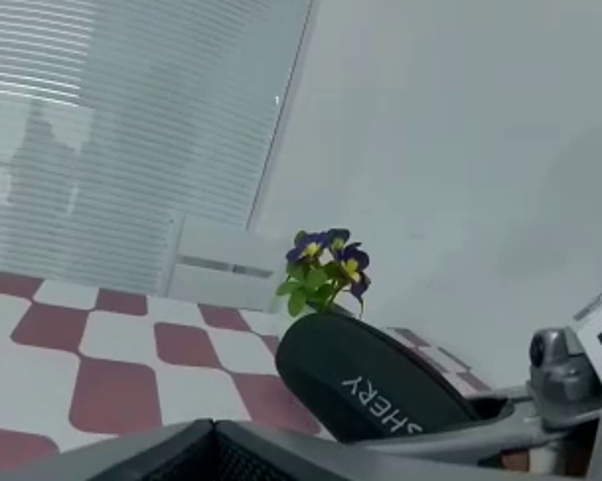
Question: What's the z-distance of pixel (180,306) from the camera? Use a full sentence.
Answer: Relative to the camera, pixel (180,306) sits at a depth of 14.0 inches.

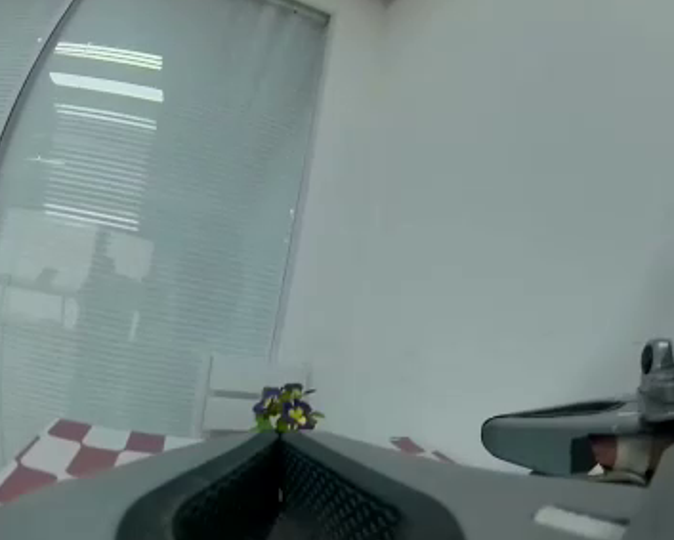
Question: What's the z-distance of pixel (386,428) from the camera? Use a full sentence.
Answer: Relative to the camera, pixel (386,428) sits at a depth of 29.4 inches.

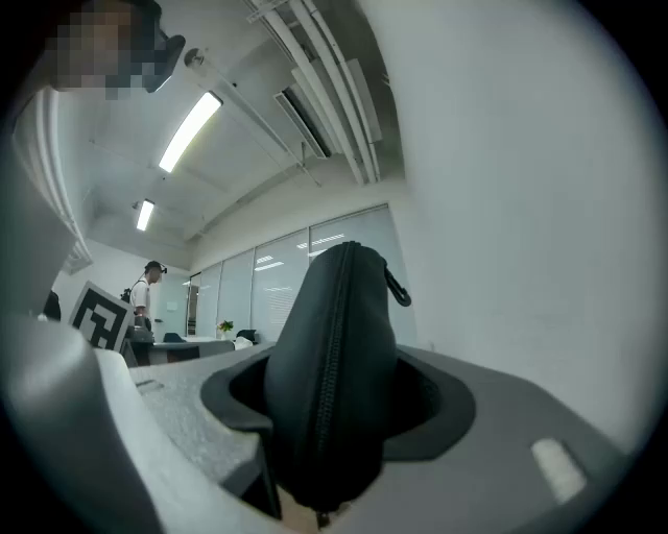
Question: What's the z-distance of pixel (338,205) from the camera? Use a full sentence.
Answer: Relative to the camera, pixel (338,205) sits at a depth of 78.0 inches.

